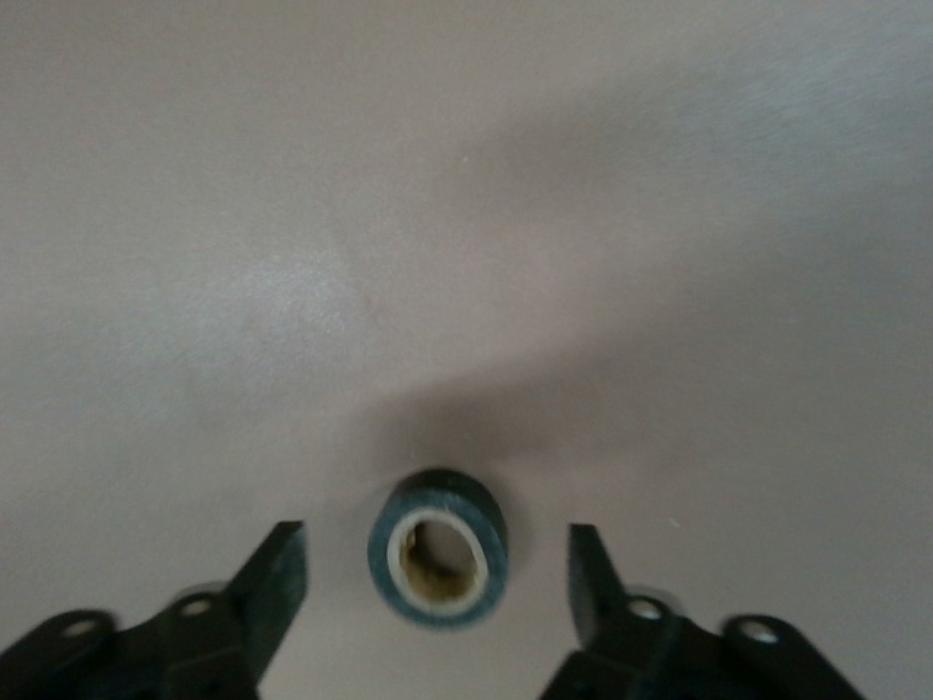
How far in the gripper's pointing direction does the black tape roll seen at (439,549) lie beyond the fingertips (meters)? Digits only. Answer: 0.046
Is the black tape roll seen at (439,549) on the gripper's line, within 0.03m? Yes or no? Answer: Yes.
